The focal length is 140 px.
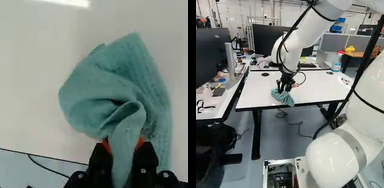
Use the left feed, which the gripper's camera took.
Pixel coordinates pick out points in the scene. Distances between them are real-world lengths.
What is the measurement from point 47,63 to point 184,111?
0.201 metres

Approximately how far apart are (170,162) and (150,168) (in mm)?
104

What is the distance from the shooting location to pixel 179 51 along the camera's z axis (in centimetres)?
17.6

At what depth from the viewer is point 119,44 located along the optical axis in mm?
184

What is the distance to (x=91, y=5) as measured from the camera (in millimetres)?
204

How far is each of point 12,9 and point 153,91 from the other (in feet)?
0.726

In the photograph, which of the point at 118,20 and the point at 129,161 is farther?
the point at 118,20

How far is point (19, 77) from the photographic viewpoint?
238mm

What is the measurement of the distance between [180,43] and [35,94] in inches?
8.38

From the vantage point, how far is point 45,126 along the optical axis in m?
0.233

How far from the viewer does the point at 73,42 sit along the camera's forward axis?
21.3 cm

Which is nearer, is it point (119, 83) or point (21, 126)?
point (119, 83)

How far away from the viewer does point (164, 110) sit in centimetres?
17.4

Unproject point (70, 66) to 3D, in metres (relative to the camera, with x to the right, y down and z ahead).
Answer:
(-0.031, -0.037, 0.216)

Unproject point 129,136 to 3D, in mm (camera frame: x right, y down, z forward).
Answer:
(32, 39, 124)

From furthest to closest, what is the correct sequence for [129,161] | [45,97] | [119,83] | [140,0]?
1. [45,97]
2. [140,0]
3. [119,83]
4. [129,161]

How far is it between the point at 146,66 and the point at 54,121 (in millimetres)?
153

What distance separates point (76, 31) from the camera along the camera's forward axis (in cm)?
21.1

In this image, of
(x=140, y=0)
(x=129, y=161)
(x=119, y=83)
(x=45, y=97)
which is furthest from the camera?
(x=45, y=97)

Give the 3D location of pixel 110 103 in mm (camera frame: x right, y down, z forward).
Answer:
(19, 11, 160)

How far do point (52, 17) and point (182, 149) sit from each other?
10.01 inches

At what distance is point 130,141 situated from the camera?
123 millimetres

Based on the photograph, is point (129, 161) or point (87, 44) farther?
point (87, 44)
